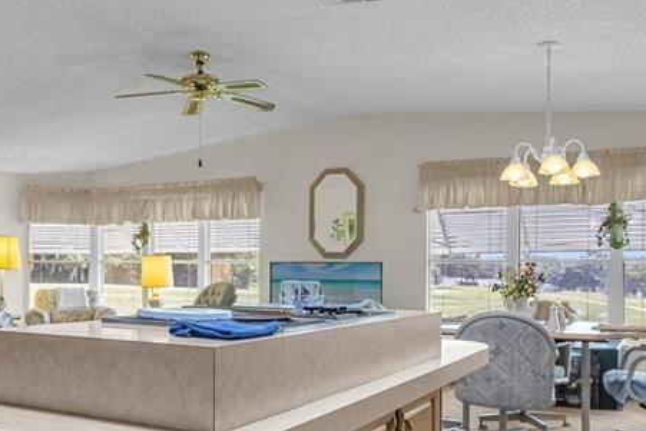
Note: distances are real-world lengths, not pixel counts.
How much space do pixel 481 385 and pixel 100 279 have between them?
6047 millimetres

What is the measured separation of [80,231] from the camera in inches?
353

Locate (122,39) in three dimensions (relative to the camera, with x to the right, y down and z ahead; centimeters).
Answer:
(-124, -107, 456)

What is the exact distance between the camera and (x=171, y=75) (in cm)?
552

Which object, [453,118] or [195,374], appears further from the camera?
[453,118]

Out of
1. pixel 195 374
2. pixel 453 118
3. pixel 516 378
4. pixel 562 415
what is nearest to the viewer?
pixel 195 374

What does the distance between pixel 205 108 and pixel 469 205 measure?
8.32ft

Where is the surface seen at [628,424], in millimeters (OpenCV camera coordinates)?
(2202, 1524, 5231)

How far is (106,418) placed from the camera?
139cm

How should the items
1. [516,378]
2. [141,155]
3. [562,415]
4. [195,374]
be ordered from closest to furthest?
[195,374] < [516,378] < [562,415] < [141,155]

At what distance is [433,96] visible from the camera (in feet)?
20.2

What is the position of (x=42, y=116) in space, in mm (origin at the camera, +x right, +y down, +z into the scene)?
(-2423, -834, 6274)

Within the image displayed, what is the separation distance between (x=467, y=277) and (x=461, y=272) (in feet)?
0.22

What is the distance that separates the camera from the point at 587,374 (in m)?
4.37

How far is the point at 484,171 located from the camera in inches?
261

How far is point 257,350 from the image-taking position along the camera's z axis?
141 cm

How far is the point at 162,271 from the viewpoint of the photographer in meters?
7.74

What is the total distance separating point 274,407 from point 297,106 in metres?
5.44

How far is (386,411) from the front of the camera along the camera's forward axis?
179 centimetres

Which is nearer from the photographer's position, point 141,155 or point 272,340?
point 272,340

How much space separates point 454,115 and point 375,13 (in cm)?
285

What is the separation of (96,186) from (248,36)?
4916 millimetres
